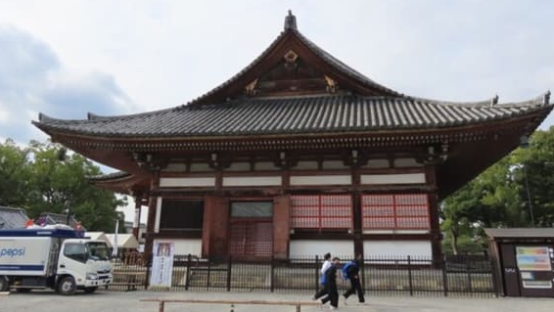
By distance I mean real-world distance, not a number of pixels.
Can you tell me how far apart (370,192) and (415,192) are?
1.54 metres

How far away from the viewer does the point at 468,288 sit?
11237mm

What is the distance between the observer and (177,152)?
14276 millimetres

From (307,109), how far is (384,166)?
3.92 metres

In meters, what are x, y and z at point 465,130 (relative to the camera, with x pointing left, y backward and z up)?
(-5.86, -11.13, 0.79)

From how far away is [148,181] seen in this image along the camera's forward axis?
62.8 ft

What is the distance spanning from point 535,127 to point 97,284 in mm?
15252

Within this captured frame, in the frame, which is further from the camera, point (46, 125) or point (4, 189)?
point (4, 189)

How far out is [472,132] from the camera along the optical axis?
11.2m

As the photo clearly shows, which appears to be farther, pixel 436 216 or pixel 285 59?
pixel 285 59

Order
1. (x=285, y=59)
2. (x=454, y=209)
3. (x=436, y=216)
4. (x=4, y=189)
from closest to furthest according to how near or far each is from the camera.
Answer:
(x=436, y=216), (x=285, y=59), (x=454, y=209), (x=4, y=189)

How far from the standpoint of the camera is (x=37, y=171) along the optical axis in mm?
43810

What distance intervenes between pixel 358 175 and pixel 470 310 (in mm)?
5623

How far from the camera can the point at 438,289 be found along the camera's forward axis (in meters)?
11.4

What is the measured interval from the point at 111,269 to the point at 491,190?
30.3 meters

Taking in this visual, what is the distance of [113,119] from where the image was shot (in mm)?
16396

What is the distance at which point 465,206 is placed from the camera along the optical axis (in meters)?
31.5

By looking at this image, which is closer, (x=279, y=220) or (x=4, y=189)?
(x=279, y=220)

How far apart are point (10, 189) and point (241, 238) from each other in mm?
39339

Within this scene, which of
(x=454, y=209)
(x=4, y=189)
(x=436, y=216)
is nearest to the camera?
(x=436, y=216)

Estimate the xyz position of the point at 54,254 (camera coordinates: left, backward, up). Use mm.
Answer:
(7870, -13387, -3498)

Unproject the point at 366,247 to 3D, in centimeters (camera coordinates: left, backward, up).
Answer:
(-307, -1243, -315)

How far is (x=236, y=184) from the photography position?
1393cm
